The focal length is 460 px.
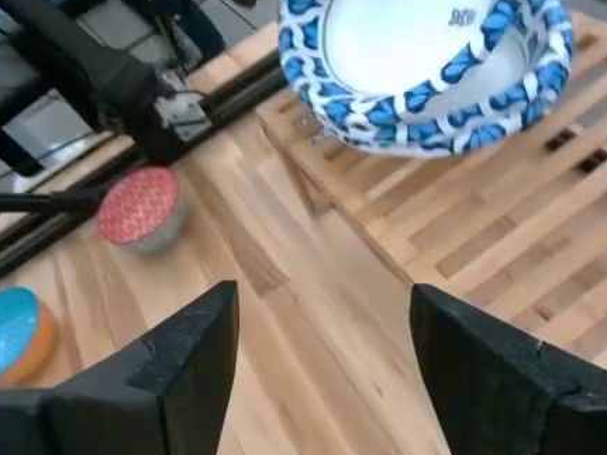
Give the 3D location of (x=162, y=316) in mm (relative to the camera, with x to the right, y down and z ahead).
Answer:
(-174, 109, 558)

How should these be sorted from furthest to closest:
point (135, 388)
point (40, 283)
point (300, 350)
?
point (40, 283)
point (300, 350)
point (135, 388)

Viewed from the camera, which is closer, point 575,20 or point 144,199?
point 575,20

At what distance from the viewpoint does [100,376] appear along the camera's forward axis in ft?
0.20

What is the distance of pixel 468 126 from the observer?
0.934 ft

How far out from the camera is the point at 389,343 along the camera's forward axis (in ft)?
1.52

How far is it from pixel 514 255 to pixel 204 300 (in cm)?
24.6

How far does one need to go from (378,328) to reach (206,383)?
412 mm

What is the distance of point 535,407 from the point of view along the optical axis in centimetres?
6.3

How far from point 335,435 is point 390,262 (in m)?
0.20

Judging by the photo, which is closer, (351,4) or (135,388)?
(135,388)

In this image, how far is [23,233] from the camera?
0.70m

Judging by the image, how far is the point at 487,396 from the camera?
0.07m

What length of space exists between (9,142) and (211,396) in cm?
111.8

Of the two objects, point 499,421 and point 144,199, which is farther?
point 144,199

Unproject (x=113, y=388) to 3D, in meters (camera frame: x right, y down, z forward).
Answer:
(-0.025, 0.021, 0.059)

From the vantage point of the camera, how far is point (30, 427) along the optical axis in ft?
0.11

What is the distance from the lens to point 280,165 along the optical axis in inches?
25.39

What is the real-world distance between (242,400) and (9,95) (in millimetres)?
837

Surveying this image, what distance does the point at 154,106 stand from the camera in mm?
655

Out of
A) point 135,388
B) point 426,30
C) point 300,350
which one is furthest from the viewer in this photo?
point 300,350

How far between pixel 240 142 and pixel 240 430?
0.41m

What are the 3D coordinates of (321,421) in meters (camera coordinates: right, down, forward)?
(0.017, 0.185, 0.437)
